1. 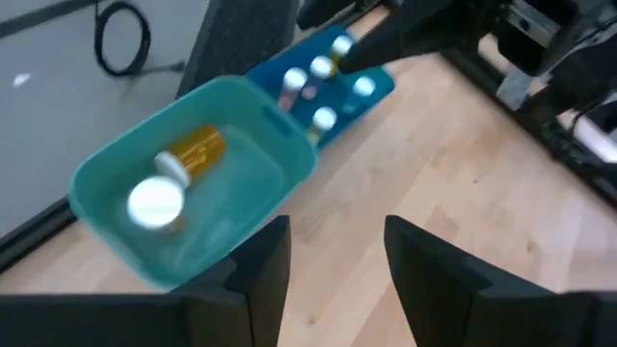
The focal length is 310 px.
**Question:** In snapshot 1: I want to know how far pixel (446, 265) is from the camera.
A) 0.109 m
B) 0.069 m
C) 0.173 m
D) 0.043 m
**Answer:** B)

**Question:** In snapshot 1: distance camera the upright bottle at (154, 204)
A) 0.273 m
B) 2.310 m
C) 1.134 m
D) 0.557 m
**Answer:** A)

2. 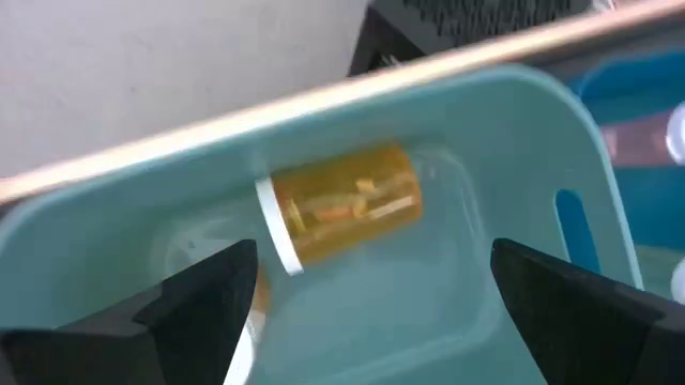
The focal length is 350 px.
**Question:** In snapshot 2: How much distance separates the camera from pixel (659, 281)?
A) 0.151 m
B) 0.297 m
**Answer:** A)

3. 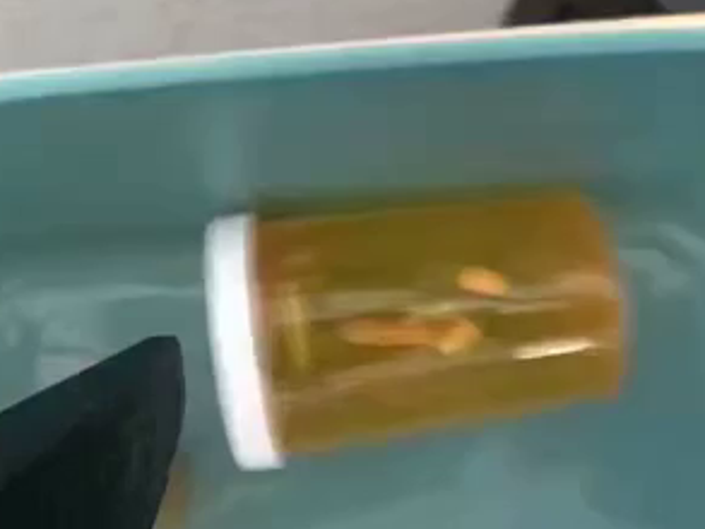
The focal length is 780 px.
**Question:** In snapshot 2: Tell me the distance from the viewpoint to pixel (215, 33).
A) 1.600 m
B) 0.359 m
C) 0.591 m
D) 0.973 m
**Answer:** D)

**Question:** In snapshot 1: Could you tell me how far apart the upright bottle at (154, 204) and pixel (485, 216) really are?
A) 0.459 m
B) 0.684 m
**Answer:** A)

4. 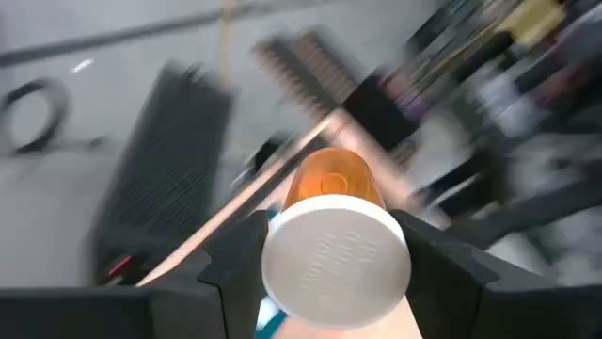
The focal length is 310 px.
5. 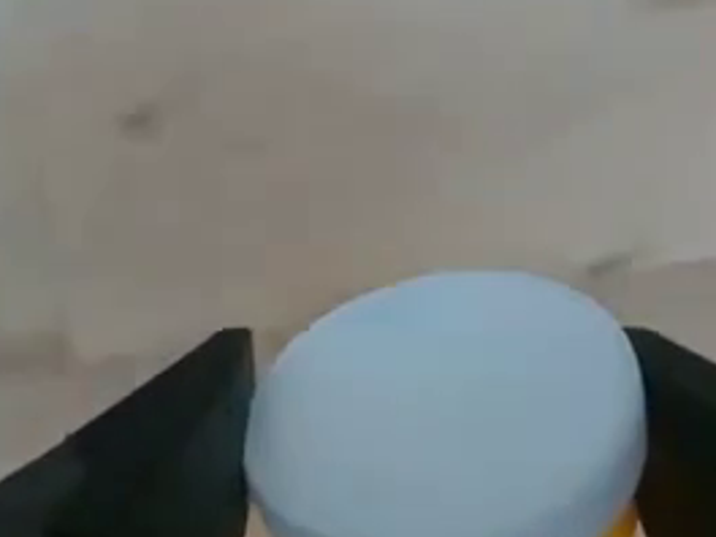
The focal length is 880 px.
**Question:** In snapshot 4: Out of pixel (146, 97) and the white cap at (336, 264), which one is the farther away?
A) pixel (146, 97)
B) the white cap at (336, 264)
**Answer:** A)

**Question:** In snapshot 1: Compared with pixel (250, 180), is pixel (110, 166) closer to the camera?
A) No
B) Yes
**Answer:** B)

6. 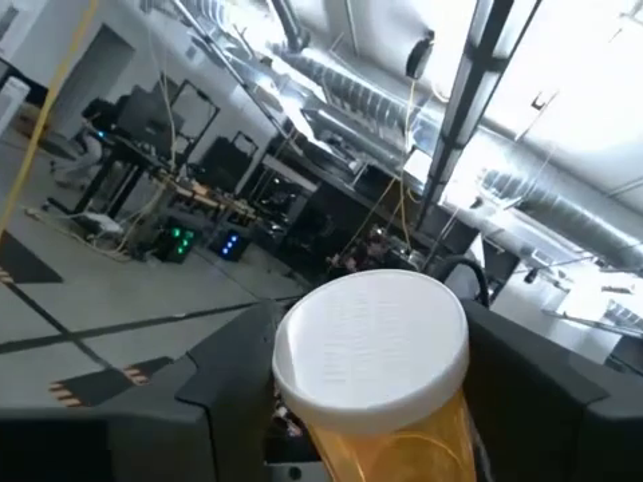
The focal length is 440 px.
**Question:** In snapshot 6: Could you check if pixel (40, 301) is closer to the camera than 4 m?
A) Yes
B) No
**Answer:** A)

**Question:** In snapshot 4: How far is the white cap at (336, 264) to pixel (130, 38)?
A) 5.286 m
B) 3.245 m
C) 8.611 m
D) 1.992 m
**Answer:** D)

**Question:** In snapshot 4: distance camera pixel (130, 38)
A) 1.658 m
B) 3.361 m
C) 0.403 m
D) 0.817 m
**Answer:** A)

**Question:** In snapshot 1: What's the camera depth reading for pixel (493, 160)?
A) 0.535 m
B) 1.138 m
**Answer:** A)

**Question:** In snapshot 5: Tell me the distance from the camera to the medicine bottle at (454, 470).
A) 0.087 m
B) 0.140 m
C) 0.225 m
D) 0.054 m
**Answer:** A)

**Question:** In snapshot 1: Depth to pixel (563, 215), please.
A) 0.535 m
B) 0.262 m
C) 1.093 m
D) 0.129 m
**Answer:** A)

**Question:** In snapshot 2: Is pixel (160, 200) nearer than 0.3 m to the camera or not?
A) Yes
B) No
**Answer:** A)

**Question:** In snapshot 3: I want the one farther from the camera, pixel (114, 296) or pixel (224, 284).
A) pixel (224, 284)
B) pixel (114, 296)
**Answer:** B)

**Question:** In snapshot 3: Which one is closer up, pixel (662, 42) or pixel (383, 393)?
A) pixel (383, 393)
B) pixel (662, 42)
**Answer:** B)

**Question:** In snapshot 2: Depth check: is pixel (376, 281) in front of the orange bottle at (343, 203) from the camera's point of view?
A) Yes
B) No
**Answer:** B)

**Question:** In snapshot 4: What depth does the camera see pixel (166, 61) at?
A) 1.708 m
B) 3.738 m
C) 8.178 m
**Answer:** A)

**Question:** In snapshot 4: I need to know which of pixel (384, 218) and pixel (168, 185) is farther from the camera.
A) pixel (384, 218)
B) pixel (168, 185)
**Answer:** B)

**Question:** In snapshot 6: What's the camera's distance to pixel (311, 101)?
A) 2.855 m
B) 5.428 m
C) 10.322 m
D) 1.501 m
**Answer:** B)

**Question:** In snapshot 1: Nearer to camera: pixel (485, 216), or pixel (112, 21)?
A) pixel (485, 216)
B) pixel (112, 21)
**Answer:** A)

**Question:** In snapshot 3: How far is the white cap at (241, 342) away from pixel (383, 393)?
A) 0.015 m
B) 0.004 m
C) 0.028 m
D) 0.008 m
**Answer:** C)

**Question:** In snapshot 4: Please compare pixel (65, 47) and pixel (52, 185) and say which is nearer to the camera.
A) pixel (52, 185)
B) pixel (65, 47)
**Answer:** A)

